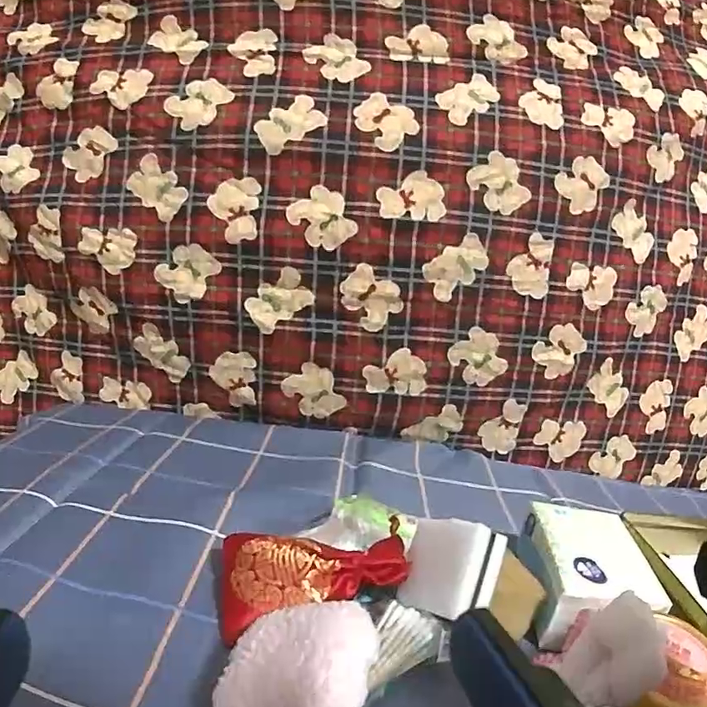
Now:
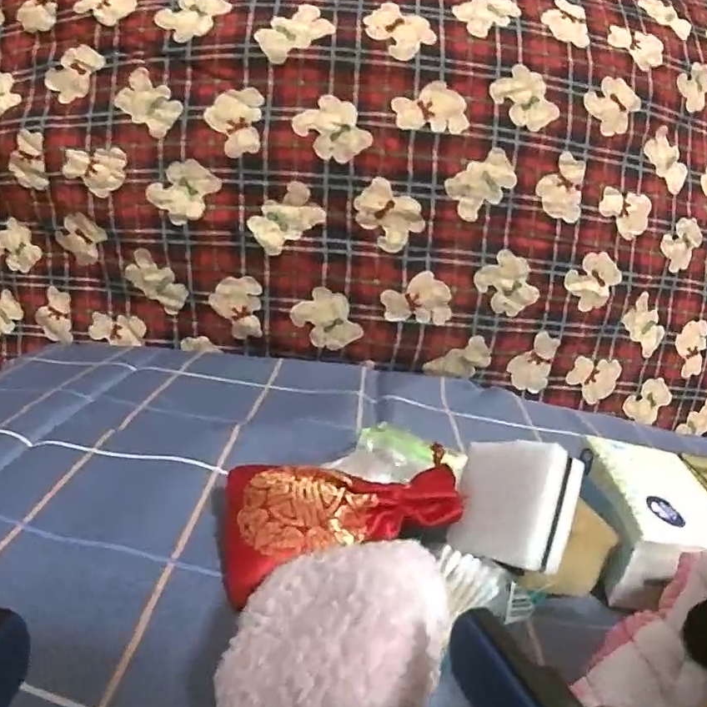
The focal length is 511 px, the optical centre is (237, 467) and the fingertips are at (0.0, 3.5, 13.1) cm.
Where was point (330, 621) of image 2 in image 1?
[292, 657]
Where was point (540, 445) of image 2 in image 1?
[469, 525]
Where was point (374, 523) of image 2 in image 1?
[337, 583]
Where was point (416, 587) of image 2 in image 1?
[349, 637]
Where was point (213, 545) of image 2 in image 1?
[212, 597]
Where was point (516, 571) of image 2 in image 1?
[447, 622]
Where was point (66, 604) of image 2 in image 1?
[94, 641]
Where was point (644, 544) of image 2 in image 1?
[565, 599]
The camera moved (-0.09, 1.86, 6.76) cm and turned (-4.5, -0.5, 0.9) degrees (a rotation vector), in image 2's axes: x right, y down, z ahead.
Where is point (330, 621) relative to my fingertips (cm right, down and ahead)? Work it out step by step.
In image 1: (292, 657)
Lens distortion: small
Without the rotation = (292, 657) rotated by (4.5, 0.5, -0.9) degrees = (298, 612)
Shift in x = 298 - 330 = -32 px
Pixels from centre = 298 - 237 = 61 px
Depth = (focal length * move right - pixels from centre * move ahead) / shift = (511 * (-0.09) - 61 * 6.76) / (-32) = (-45.99 - 412.36) / (-32) = -458.35 / (-32) = 14.3 cm
Right of the camera ≈ 2.7 cm
Down from the camera ≈ 4.5 cm
From the fingertips = (right, down, depth) - fingertips = (2.7, 4.5, 14.3) - (0.0, 3.5, 13.1) = (2.7, 1.0, 1.2) cm
Between the fingers? maybe
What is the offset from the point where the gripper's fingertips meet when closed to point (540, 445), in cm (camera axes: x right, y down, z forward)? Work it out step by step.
In image 1: (469, 525)
Lens distortion: too large to triangulate
Estimated depth ≈ 19.6 cm
Right of the camera ≈ 13.3 cm
Down from the camera ≈ -1.0 cm
From the fingertips = (right, down, depth) - fingertips = (13.3, -1.0, 19.6) - (0.0, 3.5, 13.1) = (13.3, -4.5, 6.5) cm
Between the fingers? no
